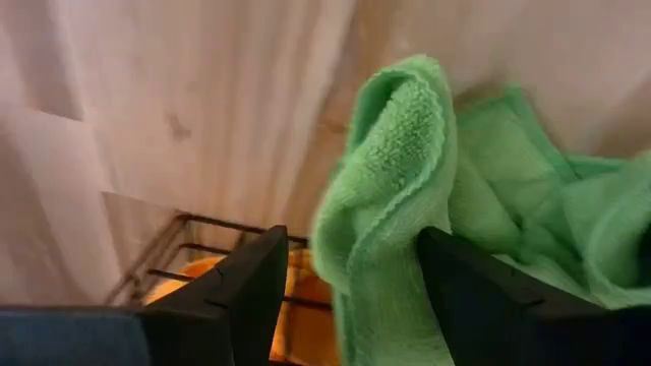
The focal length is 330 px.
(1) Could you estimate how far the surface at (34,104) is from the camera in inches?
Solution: 4.9 in.
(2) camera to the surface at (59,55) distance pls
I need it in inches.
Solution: 4.3 in.
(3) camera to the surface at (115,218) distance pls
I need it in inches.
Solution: 6.6 in.
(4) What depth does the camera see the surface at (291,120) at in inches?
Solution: 4.7 in.
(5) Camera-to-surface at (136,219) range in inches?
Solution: 6.5 in.
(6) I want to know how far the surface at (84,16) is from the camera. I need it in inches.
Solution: 3.9 in.
